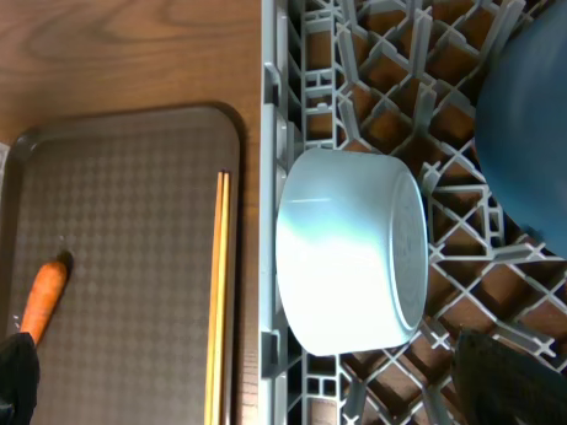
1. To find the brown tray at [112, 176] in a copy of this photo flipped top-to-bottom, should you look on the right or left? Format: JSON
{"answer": "left"}
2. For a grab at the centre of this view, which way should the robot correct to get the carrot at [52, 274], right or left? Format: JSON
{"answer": "left"}
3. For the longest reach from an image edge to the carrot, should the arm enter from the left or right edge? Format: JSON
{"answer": "right"}
